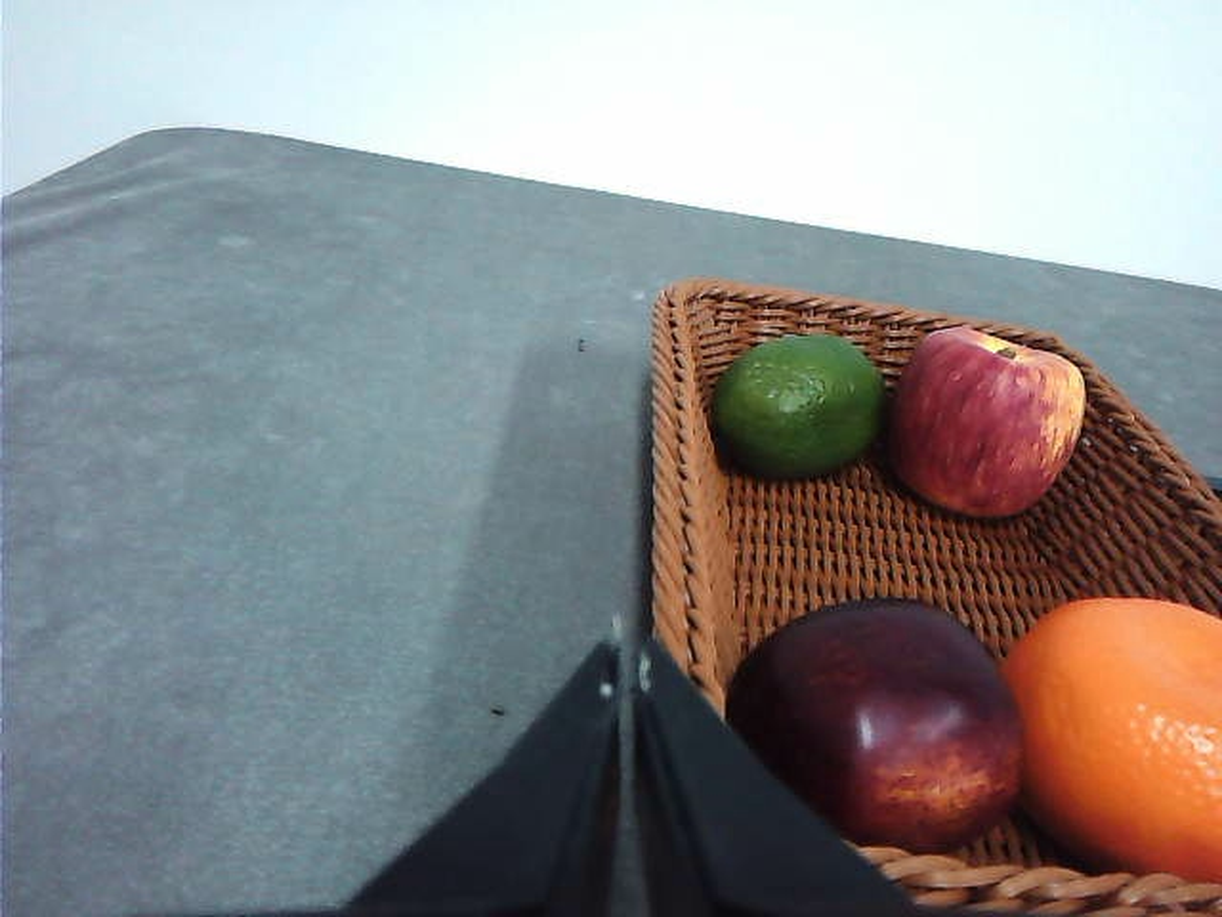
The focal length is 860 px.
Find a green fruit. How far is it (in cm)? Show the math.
Pixel: (799, 400)
Edges: (713, 405), (883, 405)
Apparent size = 883 − 713 = 170 px
True size ≈ 7.0 cm
Distance from the camera = focal length × true size ÷ apparent size = 860 × 7.0 ÷ 170 = 35.4 cm
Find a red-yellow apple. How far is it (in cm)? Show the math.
Pixel: (986, 411)
Edges: (957, 511), (1008, 343)
Apparent size = √((1008 − 957)² + (511 − 343)²) = 176 px
True size ≈ 7.0 cm
Distance from the camera = focal length × true size ÷ apparent size = 860 × 7.0 ÷ 176 = 34.2 cm
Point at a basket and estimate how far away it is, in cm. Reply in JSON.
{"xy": [753, 553], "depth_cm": 32.1}
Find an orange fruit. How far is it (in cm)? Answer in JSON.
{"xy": [1114, 679], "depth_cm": 21.2}
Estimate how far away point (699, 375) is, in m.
0.386
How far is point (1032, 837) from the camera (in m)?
0.231
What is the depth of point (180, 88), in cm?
68.7
